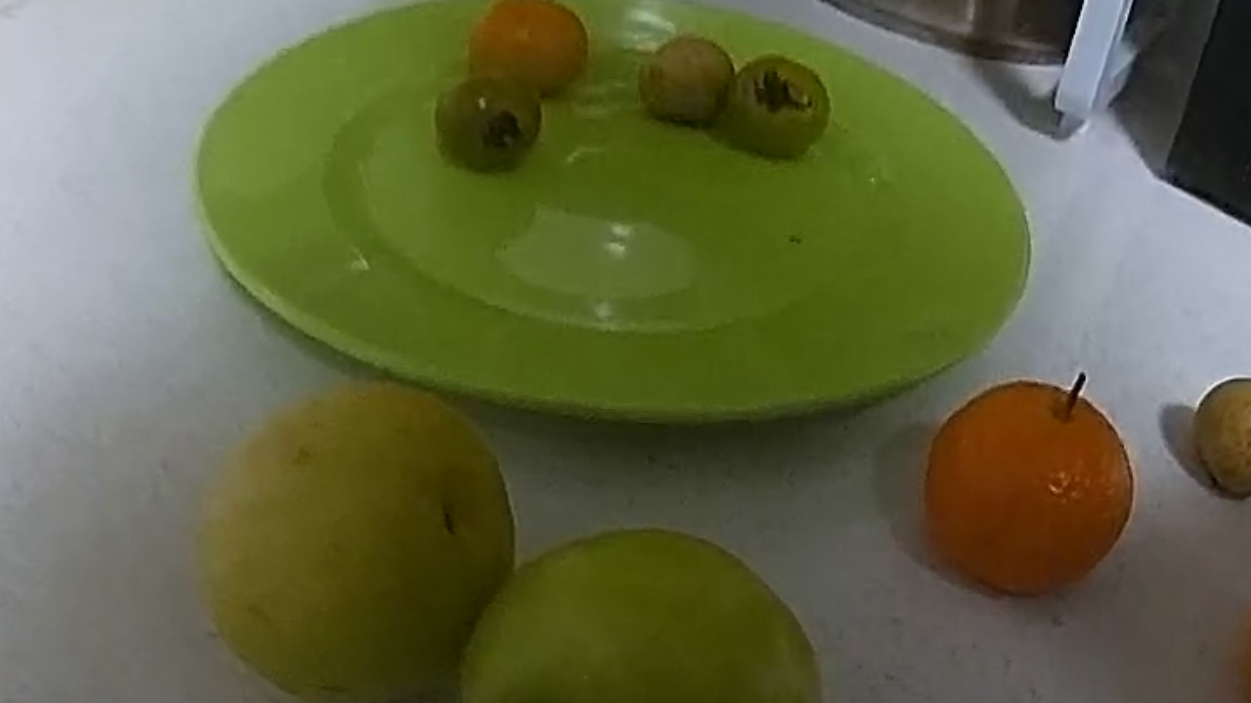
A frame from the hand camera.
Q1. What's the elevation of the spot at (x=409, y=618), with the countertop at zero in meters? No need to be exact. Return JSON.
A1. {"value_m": 0.03}

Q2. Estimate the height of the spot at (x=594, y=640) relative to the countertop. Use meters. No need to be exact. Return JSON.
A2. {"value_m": 0.04}

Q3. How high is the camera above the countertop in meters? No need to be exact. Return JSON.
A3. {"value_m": 0.15}

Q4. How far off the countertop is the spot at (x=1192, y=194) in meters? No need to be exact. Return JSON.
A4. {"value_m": 0.00}

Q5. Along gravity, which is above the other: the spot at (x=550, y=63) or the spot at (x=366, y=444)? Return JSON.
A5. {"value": "spot at (x=366, y=444)"}

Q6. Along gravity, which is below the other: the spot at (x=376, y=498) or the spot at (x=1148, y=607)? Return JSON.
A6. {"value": "spot at (x=1148, y=607)"}

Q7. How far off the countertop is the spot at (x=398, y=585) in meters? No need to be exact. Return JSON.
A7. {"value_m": 0.04}

